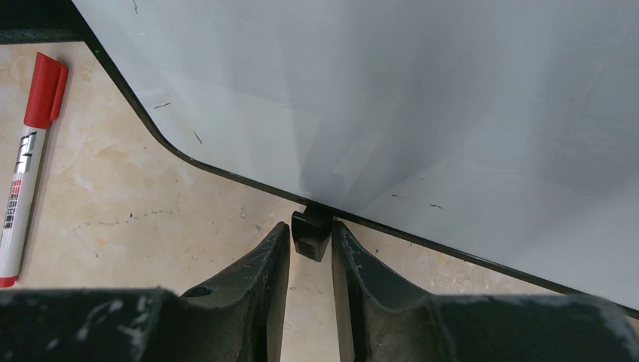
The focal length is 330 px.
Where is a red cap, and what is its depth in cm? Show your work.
Location: (47, 82)
Edges: (40, 127), (53, 60)
Size in pixels = √((53 − 40)² + (127 − 60)²) = 68 px
Physical size ≈ 3.9 cm
Depth = focal length × physical size / size in pixels = 330 × 3.9 / 68 = 18.9 cm
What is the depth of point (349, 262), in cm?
9.4
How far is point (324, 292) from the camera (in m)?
0.166
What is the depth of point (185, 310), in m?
0.040
